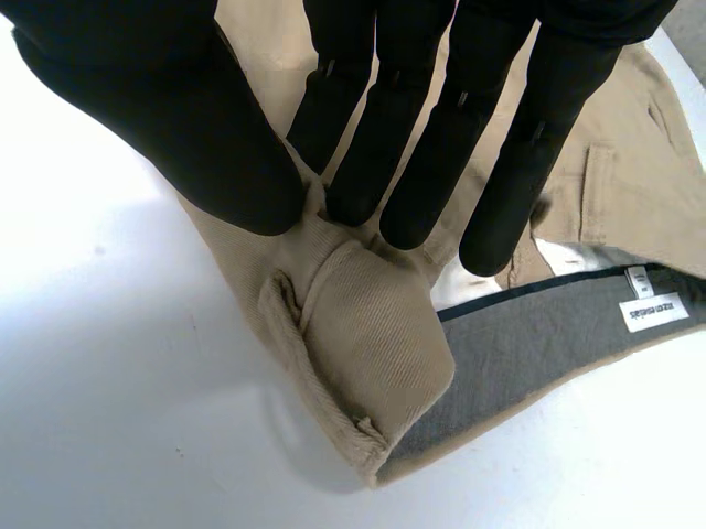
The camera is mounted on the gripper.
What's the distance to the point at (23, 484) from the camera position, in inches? Approximately 4.2 inches.
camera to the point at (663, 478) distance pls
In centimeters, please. Approximately 20.3 centimeters.
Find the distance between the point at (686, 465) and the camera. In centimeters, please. Approximately 21.5 centimeters.
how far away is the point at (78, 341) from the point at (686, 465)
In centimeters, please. Approximately 27.3 centimeters.
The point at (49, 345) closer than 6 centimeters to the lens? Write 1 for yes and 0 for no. 0
